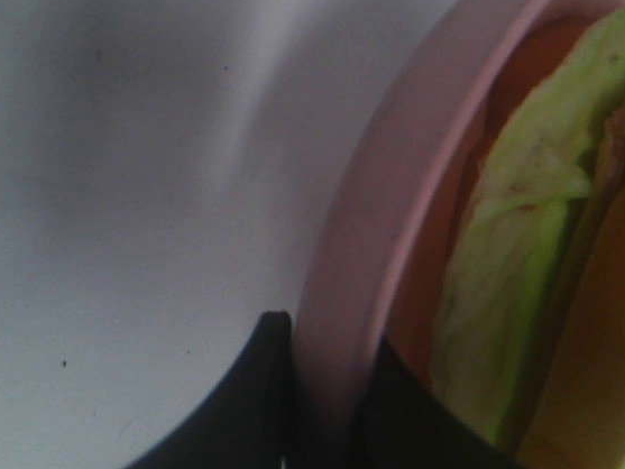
Is the pink plate at [367, 250] out past 3.4 cm from the camera?
yes
I want to know how far the sandwich at [523, 284] is from the camera. In centimetres, please.
11.9 cm, roughly.
How long would a straight line from the sandwich at [523, 284] to the pink plate at [367, 250] be, in centimetres?
They're about 5.2 cm apart.
